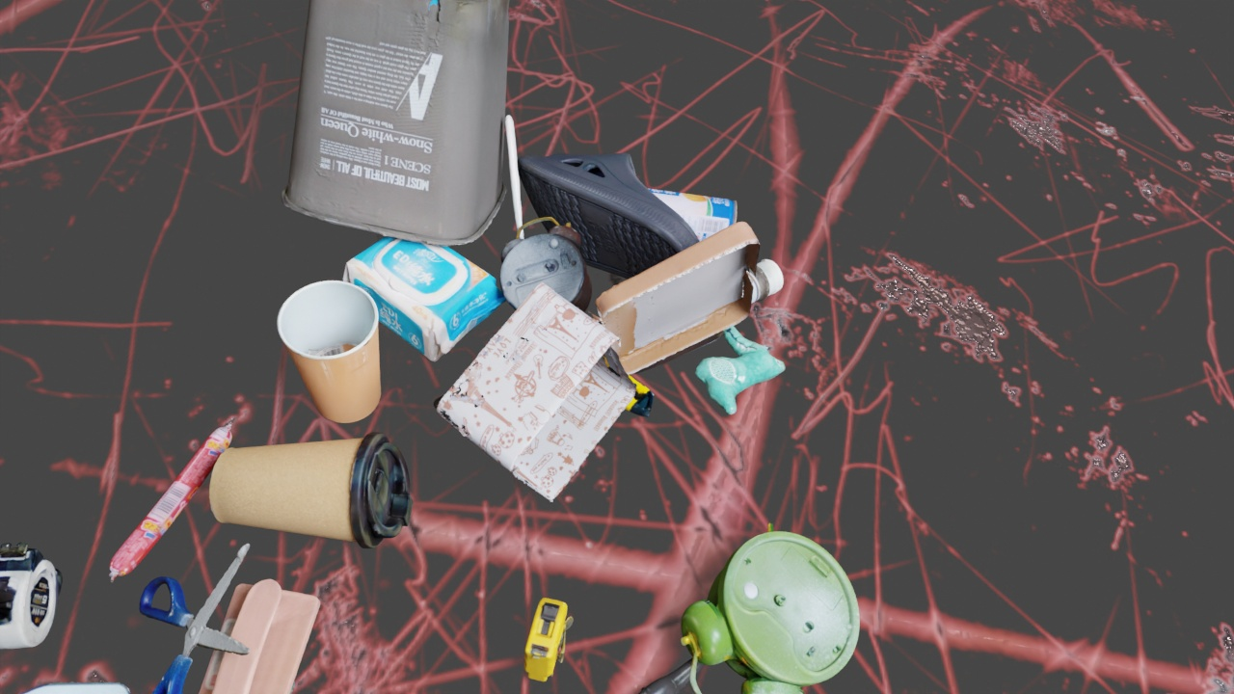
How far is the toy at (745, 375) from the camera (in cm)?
85.9
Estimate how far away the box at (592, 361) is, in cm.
72.2
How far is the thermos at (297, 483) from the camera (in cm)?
71.3
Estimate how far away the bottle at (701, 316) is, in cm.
87.9
